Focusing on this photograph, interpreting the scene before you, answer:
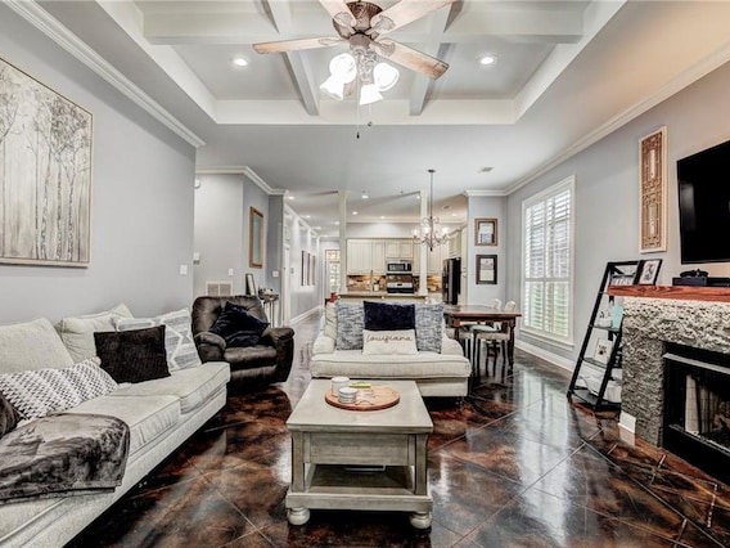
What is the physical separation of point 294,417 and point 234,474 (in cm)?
72

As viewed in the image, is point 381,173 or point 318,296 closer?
point 381,173

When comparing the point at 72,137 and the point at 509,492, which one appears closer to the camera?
the point at 509,492

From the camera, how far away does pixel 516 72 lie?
352 cm

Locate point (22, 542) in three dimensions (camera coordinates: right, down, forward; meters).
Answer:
(-1.21, 0.95, 1.32)

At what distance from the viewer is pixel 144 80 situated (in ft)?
10.6

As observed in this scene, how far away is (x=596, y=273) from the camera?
4.36m

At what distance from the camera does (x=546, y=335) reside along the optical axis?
5552 millimetres

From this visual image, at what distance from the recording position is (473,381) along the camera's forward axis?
4.30 meters

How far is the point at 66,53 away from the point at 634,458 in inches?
189

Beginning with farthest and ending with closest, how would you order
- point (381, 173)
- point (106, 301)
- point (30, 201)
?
point (381, 173) > point (106, 301) > point (30, 201)

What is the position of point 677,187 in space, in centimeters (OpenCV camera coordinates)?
(236, -66, 289)

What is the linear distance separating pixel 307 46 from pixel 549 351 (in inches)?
199

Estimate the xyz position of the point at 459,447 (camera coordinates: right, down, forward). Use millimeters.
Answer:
(659, 1210, 2656)

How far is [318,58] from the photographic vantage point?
3.29m

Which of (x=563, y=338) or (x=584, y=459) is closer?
(x=584, y=459)

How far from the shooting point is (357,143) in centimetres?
465

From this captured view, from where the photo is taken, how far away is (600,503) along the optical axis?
6.55 feet

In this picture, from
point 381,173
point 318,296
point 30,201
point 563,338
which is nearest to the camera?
point 30,201

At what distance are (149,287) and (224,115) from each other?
199 cm

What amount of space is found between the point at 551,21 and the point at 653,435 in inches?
119

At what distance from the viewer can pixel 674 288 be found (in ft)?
8.42

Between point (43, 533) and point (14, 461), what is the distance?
29cm
